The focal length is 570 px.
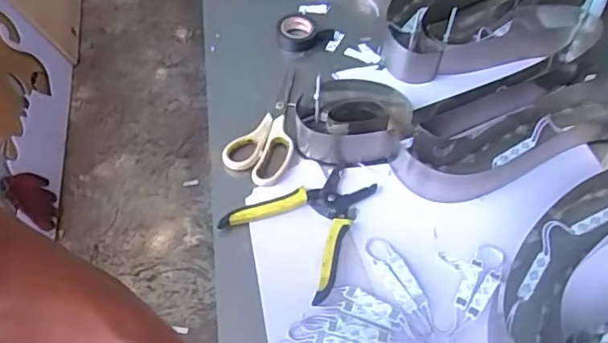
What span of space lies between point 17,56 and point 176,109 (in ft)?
1.57

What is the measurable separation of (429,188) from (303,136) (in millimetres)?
152

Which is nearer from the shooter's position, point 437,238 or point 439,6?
point 437,238

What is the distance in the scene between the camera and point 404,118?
0.72 meters

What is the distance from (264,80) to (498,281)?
381 mm

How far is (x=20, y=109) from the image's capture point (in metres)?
1.58

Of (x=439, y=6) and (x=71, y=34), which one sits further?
(x=71, y=34)

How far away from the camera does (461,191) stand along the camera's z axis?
23.93 inches

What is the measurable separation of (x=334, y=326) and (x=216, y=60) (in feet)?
1.33

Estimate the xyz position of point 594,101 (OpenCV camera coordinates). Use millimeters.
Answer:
(366, -89, 713)

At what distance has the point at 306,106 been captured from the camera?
697mm

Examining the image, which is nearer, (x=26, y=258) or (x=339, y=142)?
(x=26, y=258)

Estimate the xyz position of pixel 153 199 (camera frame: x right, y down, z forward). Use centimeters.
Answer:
(-42.1, 7.7, 157.8)

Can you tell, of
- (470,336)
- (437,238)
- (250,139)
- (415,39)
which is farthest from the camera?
(415,39)

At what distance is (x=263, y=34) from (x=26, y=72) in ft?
3.80

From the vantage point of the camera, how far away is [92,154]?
1.68m

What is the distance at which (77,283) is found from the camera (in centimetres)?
32.2

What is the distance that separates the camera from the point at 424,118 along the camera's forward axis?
629mm

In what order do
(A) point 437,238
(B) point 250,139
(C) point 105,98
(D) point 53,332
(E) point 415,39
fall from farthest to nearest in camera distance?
(C) point 105,98, (E) point 415,39, (B) point 250,139, (A) point 437,238, (D) point 53,332

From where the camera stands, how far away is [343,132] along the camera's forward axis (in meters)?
0.63

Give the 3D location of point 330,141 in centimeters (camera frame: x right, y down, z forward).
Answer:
(2.9, -3.4, 63.5)

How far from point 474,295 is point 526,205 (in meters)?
0.14

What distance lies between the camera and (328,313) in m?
0.54
